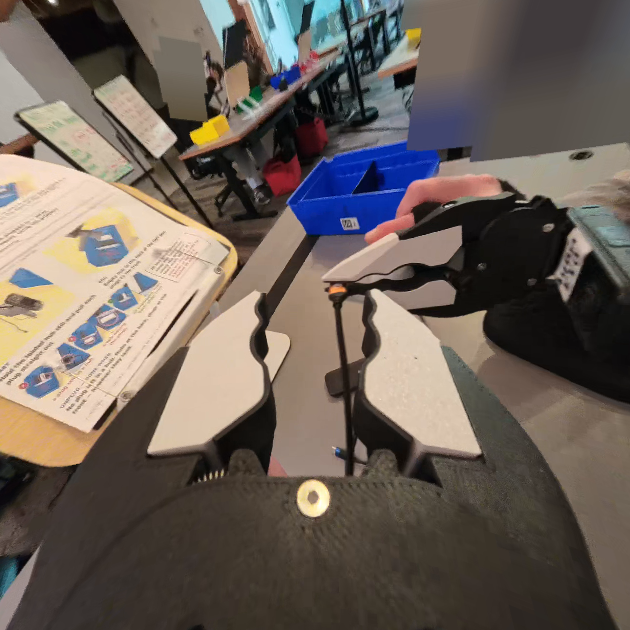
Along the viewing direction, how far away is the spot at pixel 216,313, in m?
From where the picture was taken, the spot at pixel 216,313 is about 0.426 meters away.
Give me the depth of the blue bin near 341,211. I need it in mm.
The blue bin near 341,211 sits 574 millimeters from the camera.
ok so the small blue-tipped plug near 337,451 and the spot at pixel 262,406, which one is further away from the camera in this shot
Between the small blue-tipped plug near 337,451 and the spot at pixel 262,406, the object deeper in the scene is the small blue-tipped plug near 337,451.
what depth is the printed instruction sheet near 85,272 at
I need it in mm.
Looking through the camera, the printed instruction sheet near 85,272 is about 326 millimeters away.
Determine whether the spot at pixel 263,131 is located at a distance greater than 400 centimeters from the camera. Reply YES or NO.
NO
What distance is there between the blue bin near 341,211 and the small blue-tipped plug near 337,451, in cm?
Going straight from the blue bin near 341,211 to the small blue-tipped plug near 337,451 covers 46.6 centimeters.
